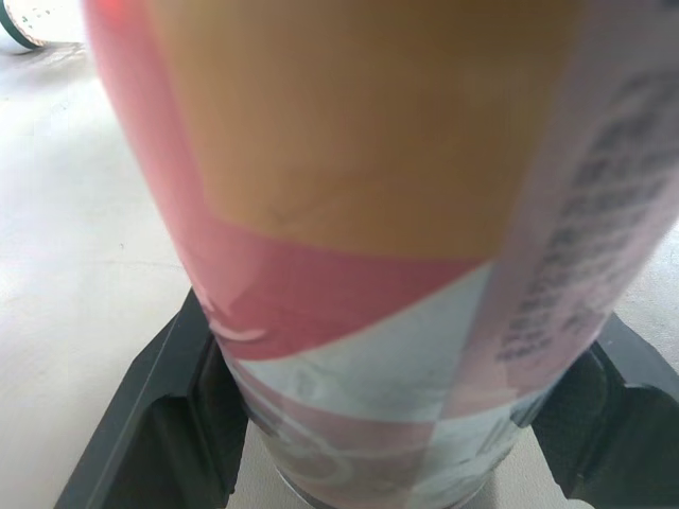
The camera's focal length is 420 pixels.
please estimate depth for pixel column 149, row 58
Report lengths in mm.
42 millimeters
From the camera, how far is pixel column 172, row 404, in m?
0.058 meters
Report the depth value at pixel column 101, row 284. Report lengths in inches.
4.8 inches
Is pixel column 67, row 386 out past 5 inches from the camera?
no
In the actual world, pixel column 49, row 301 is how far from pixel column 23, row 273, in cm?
1.7 centimeters
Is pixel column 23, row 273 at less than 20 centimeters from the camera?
yes
